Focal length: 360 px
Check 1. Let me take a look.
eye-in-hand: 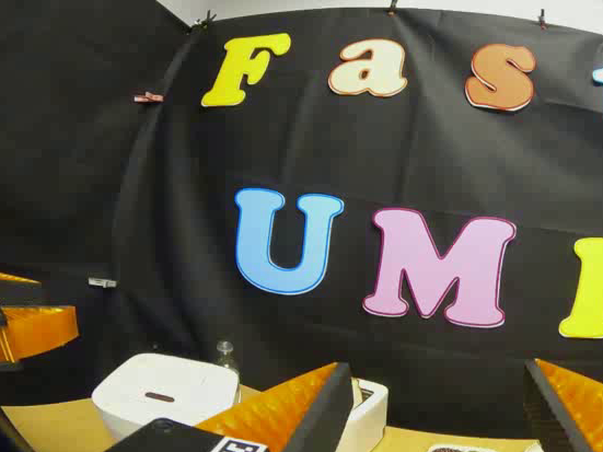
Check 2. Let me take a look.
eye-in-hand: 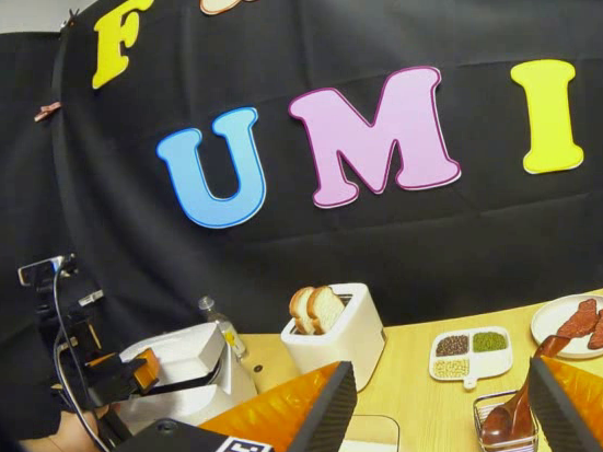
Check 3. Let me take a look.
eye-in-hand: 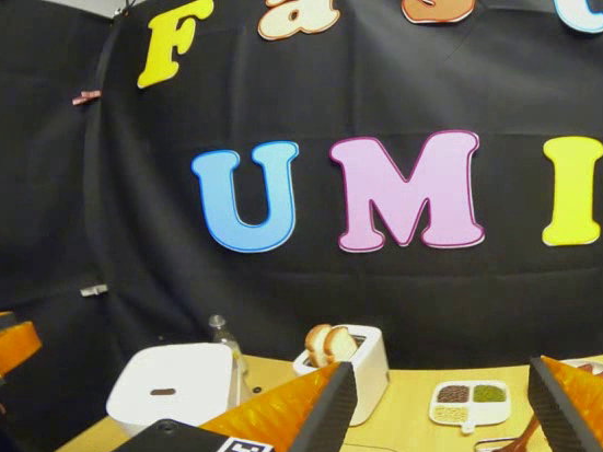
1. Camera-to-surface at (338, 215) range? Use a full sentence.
The range from the camera to the surface at (338, 215) is 88.0 centimeters.
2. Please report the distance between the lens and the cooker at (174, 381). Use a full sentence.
The image puts the cooker at (174, 381) at a depth of 60.5 centimeters.
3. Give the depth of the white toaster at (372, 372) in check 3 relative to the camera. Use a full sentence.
From the lens, the white toaster at (372, 372) in check 3 is about 64.6 centimeters away.
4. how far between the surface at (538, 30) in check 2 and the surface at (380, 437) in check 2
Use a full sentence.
distance from the surface at (538, 30) in check 2 to the surface at (380, 437) in check 2 is roughly 98.3 centimeters
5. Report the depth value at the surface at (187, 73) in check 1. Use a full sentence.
The distance from the camera to the surface at (187, 73) in check 1 is 119.7 centimeters.
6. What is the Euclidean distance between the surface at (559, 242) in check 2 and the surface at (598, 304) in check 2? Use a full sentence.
In the real scene, the surface at (559, 242) in check 2 and the surface at (598, 304) in check 2 are separated by 24.5 centimeters, point to point.
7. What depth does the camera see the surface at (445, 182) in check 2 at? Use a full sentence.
The distance from the camera to the surface at (445, 182) in check 2 comes out to 74.3 centimeters.
